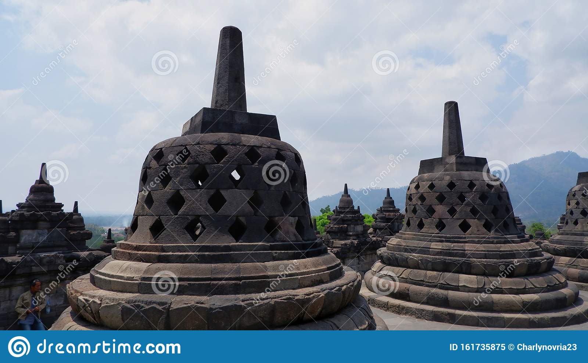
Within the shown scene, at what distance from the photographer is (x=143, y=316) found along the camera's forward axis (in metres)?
3.14

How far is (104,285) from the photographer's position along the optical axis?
11.9ft

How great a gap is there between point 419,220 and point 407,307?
2366 mm

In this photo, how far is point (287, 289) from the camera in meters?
3.58

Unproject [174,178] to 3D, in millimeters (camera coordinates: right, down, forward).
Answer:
(-1425, -35, 3975)

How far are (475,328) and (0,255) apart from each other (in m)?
11.8

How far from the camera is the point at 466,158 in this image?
8.57 metres

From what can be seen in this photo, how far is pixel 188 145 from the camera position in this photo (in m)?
4.04

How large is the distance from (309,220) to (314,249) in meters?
0.58

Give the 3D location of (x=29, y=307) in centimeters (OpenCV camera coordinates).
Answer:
(-453, 215, 570)

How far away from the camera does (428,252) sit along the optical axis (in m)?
7.89

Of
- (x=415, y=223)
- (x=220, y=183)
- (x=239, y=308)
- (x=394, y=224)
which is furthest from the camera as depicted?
(x=394, y=224)

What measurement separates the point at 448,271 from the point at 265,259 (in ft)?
18.0

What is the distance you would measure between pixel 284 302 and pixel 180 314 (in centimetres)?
100

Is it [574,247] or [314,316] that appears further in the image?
[574,247]

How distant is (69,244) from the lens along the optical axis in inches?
392

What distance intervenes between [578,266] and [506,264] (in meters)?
5.07

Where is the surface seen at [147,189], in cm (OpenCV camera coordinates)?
(-184, 11, 419)

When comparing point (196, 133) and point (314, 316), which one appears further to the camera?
point (196, 133)

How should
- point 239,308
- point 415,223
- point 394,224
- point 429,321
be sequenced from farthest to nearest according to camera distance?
point 394,224, point 415,223, point 429,321, point 239,308

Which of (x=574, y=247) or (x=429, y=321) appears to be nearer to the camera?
(x=429, y=321)

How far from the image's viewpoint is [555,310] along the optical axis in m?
6.83

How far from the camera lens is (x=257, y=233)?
3.90 m
